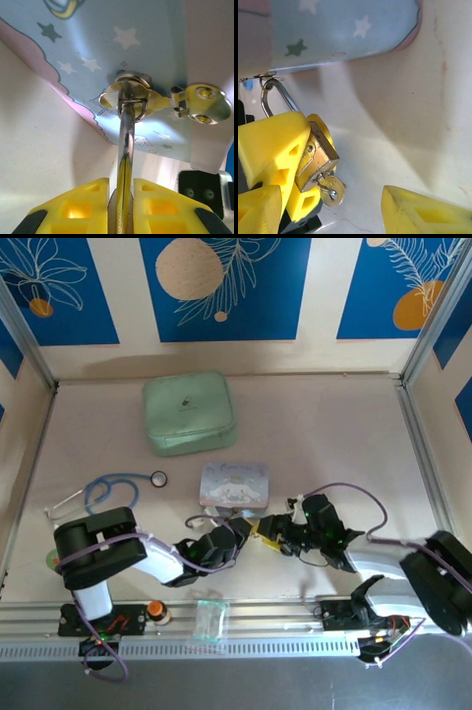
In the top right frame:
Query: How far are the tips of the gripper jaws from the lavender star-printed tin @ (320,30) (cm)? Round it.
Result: Around 7 cm, I'd say.
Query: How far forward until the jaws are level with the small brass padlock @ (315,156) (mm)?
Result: 13 mm ahead.
